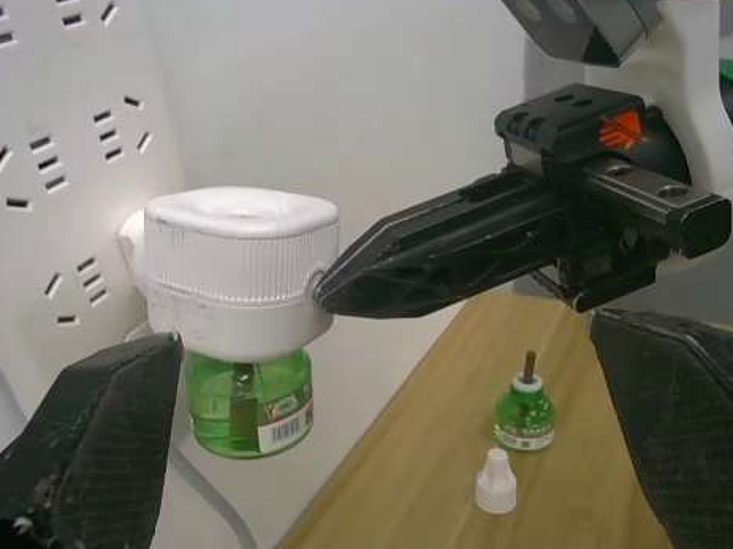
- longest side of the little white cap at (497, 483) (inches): 1.7
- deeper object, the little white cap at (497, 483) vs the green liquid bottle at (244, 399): little white cap
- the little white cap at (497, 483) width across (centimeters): 2.5
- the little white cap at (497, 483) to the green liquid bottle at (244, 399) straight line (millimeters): 274
